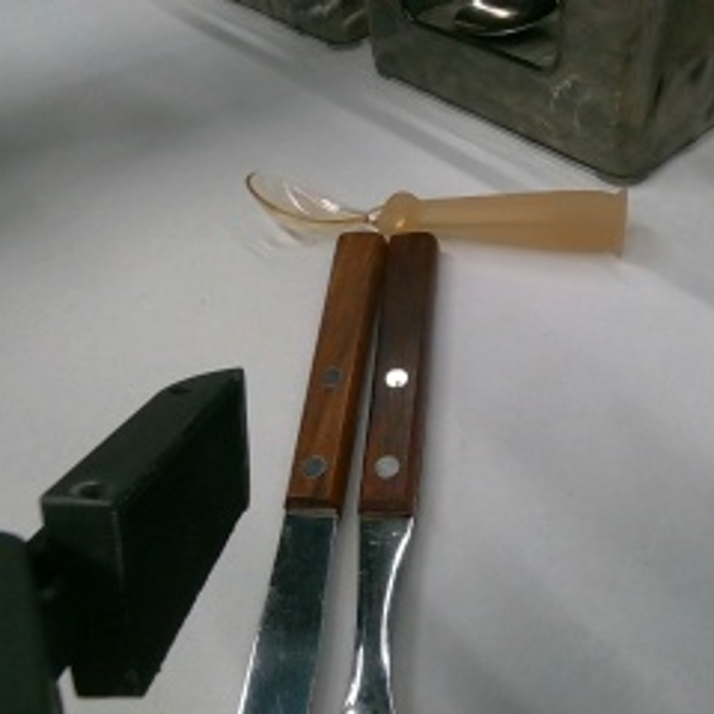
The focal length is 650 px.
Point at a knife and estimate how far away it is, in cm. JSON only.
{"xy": [284, 650], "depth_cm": 13.2}
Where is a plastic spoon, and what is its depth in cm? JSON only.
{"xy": [545, 218], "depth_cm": 20.3}
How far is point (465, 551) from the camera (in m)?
0.15
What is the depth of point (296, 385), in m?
0.18
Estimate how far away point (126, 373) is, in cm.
19.4
